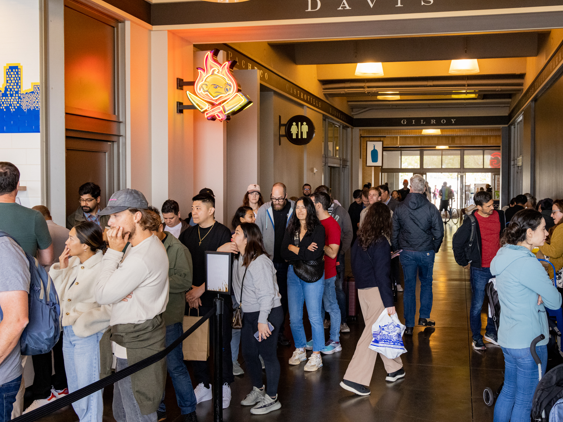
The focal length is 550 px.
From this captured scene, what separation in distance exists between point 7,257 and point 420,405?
3.17 meters

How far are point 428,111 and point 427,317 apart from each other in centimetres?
1398

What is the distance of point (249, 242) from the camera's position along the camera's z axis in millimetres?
4119

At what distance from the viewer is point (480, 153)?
2352 centimetres

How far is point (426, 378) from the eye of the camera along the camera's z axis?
4.80m

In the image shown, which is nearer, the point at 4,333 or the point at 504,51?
the point at 4,333

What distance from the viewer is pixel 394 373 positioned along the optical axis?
474 centimetres

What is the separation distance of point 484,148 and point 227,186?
1724cm

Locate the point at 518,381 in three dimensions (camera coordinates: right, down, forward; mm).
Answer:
(1414, 1017, 3209)

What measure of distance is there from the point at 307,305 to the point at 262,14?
146 inches

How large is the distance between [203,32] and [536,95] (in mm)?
7198

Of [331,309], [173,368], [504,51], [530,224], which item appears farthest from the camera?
[504,51]

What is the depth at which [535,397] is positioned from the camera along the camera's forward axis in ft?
8.96

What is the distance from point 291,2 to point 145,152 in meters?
2.61

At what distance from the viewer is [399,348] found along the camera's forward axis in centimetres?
437

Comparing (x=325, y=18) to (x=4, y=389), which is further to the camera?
(x=325, y=18)

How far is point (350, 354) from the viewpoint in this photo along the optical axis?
545 cm

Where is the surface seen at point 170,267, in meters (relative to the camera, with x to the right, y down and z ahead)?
(-0.78, 0.40, 3.97)

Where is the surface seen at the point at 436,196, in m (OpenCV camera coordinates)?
(7.03, -0.63, 24.40)

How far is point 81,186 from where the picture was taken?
18.3ft

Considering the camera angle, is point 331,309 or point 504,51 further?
point 504,51

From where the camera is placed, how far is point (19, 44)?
19.6 ft

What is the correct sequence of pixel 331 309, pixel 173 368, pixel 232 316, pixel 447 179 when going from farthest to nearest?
1. pixel 447 179
2. pixel 331 309
3. pixel 232 316
4. pixel 173 368
